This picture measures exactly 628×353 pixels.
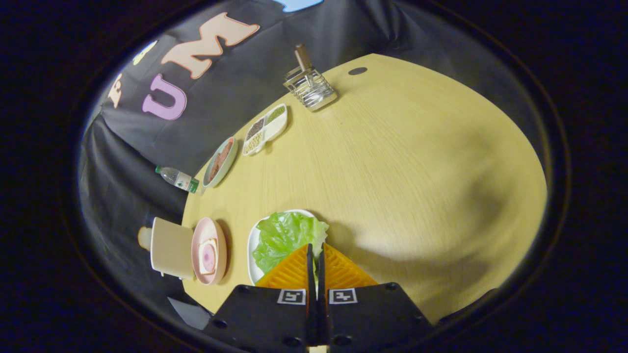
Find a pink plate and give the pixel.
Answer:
(208, 235)

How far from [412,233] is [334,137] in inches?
7.93

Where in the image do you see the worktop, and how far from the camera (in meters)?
[402,166], 0.167 meters

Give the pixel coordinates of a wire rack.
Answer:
[310, 88]

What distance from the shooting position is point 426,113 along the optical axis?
0.574 ft

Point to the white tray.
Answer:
(253, 245)

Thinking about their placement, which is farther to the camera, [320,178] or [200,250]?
[200,250]

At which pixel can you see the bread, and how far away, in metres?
[208, 257], 0.284 metres

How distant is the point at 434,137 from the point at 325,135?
18.0 centimetres

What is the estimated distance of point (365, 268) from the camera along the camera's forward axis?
134 millimetres

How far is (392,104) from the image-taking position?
0.220 meters

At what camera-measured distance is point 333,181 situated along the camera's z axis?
215 mm

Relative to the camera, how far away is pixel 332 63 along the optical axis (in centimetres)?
46.1

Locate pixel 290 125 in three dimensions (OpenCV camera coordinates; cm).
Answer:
(-6.9, -16.0, 36.2)

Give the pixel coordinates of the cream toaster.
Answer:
(170, 247)

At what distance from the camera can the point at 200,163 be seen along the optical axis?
0.833 m

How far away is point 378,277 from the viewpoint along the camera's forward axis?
12.1cm

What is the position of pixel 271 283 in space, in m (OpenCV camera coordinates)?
(-0.030, 0.072, 0.079)

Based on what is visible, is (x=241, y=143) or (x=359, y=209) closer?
(x=359, y=209)

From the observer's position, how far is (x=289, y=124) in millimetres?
367

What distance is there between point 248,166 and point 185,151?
0.750m

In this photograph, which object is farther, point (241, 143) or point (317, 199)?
point (241, 143)

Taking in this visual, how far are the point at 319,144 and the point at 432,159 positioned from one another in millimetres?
181
